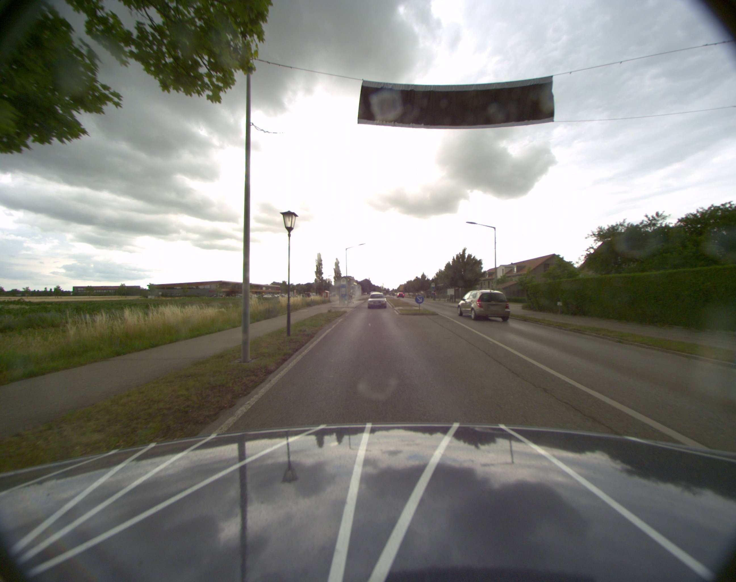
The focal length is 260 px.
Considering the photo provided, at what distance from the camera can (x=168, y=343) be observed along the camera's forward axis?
8749 millimetres

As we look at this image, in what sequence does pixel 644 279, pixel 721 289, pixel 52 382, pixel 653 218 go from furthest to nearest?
1. pixel 653 218
2. pixel 644 279
3. pixel 721 289
4. pixel 52 382

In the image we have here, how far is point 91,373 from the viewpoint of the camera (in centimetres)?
586

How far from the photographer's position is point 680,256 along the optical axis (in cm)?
1425

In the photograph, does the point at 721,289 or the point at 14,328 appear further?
the point at 14,328

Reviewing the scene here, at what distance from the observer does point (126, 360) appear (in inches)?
278

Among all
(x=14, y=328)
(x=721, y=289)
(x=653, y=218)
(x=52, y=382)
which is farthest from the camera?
(x=653, y=218)

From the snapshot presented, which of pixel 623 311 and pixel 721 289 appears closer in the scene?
pixel 721 289

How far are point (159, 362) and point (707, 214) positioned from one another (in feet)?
90.2

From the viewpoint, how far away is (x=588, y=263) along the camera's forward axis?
1854 centimetres

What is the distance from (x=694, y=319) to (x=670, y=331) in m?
0.78

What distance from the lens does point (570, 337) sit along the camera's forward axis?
9.07m

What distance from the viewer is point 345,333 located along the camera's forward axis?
10327 mm

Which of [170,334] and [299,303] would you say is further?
[299,303]

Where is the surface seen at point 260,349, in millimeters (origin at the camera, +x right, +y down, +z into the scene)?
(-3166, 1614, 7515)

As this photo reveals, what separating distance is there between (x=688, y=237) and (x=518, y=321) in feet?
40.2

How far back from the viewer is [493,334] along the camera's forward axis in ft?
31.5

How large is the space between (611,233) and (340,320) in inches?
766

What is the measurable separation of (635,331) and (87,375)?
16.7m

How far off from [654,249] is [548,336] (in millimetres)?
11914

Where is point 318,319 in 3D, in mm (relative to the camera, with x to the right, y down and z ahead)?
(-2906, 1463, 14752)

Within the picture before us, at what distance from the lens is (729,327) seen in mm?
7971

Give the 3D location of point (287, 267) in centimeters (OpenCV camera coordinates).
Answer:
(-271, -87, 852)
